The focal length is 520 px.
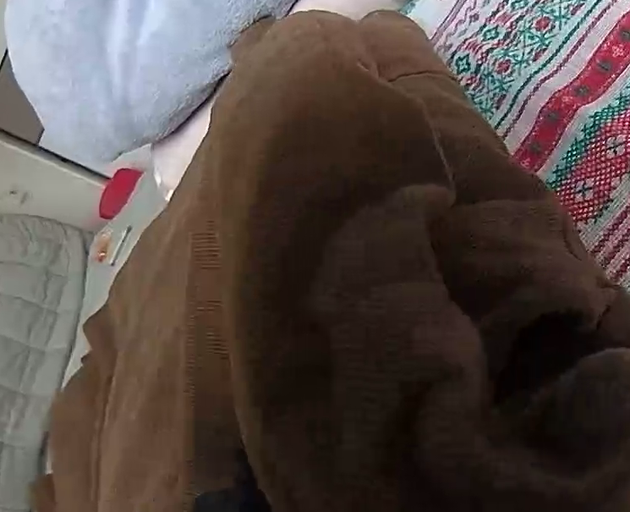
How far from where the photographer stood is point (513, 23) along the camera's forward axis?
0.196m

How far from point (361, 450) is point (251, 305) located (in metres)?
0.034

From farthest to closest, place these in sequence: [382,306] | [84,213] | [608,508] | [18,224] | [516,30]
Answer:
[84,213] → [18,224] → [516,30] → [382,306] → [608,508]

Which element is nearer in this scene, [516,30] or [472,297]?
[472,297]

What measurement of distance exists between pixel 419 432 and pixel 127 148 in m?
0.390

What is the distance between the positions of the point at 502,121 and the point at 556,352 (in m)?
0.118

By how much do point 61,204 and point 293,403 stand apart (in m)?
2.018

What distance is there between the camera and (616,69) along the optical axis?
0.140 m

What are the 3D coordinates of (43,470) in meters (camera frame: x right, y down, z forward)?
(-0.522, 0.382, 0.832)

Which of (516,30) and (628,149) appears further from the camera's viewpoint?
(516,30)

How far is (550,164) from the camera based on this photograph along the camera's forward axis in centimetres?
15.2

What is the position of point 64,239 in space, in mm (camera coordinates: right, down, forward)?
(-743, -64, 1432)

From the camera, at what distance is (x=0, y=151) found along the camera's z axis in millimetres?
1859

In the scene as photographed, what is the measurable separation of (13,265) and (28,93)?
3.554 ft

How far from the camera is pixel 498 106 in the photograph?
0.184 metres

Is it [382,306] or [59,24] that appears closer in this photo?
[382,306]

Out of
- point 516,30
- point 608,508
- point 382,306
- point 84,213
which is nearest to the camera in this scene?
point 608,508

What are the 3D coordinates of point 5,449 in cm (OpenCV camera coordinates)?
(-60.2, 34.6, 82.5)

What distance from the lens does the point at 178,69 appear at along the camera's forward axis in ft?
1.103

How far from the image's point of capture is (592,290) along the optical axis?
0.287 ft

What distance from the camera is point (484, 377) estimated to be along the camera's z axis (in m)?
0.082

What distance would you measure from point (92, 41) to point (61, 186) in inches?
72.13

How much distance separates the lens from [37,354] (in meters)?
1.054
